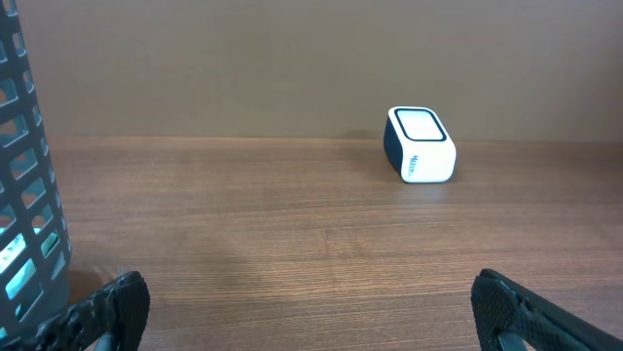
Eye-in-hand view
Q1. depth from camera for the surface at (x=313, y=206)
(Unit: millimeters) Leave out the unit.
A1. 436

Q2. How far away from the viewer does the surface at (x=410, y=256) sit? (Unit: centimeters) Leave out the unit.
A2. 36.0

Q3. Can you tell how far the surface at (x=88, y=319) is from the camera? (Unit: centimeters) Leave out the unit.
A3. 6.9

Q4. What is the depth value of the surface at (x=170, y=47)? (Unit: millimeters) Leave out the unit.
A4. 529

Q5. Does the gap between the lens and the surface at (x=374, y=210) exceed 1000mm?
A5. no

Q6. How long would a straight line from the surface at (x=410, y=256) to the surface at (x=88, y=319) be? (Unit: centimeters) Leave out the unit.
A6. 33.8

